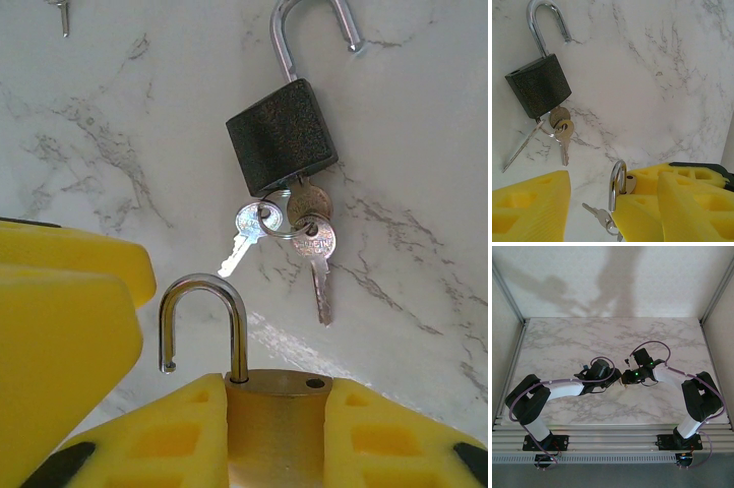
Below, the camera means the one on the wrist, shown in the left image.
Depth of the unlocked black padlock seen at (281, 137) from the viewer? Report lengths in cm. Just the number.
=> 12.8
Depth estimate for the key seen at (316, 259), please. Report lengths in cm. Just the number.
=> 13.2
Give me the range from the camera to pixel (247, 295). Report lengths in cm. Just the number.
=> 15.6
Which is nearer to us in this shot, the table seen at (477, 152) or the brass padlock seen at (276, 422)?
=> brass padlock
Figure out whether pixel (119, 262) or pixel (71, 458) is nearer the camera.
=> pixel (71, 458)
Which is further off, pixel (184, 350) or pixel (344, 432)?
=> pixel (184, 350)
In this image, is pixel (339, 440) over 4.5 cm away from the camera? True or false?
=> True.
